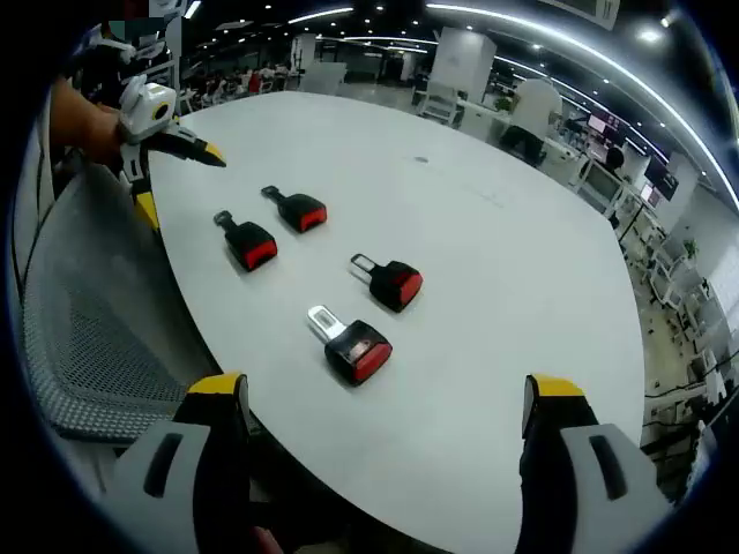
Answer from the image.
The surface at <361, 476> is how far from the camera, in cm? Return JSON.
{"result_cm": 13.9}
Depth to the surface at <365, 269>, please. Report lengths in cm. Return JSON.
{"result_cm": 28.0}
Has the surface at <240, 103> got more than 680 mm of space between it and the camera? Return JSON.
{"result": true}
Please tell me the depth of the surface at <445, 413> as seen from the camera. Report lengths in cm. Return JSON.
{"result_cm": 17.9}
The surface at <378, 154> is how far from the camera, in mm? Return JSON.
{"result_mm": 512}
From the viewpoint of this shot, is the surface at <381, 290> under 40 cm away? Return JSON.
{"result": true}
